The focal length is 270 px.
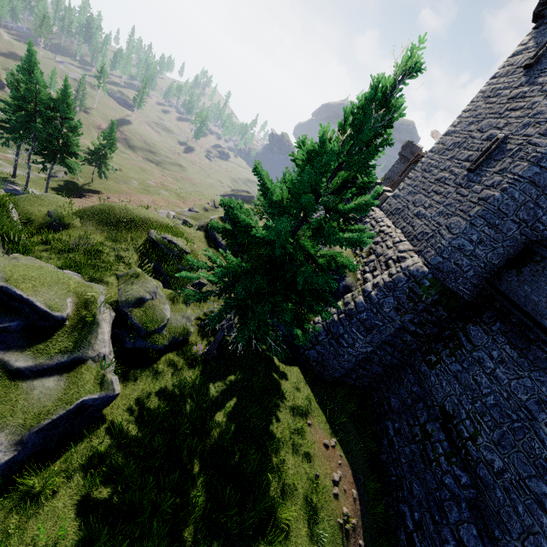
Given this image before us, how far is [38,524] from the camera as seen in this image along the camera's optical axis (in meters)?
5.92

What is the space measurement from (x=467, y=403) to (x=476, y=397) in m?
0.50

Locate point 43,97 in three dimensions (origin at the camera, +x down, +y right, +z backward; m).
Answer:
(-17.06, -22.37, -26.56)

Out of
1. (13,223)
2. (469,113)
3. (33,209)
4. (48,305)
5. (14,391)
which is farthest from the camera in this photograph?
(469,113)

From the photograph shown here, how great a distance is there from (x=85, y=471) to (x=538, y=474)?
14606 mm

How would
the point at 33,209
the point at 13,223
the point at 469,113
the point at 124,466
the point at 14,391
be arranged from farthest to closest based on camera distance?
the point at 469,113, the point at 33,209, the point at 13,223, the point at 124,466, the point at 14,391

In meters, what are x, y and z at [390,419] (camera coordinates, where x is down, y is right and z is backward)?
(8.00, 6.40, -15.01)

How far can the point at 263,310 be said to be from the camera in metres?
7.67

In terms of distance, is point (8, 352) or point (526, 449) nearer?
point (8, 352)

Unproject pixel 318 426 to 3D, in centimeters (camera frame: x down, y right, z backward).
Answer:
(677, 199, -1213)

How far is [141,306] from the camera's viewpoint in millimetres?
11531

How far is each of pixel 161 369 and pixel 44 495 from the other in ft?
15.4

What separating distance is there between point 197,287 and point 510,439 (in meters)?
15.8

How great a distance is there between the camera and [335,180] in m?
8.95

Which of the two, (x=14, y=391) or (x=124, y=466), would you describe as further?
(x=124, y=466)

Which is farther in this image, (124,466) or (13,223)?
(13,223)

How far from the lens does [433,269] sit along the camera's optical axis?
45.2 feet

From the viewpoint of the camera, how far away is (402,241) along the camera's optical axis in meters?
16.3

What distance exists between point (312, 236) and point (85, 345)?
842 cm

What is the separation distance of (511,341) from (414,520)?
8.62m

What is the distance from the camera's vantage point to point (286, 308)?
8.06 metres

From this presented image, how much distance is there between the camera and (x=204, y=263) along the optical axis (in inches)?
417

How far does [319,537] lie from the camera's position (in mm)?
8555
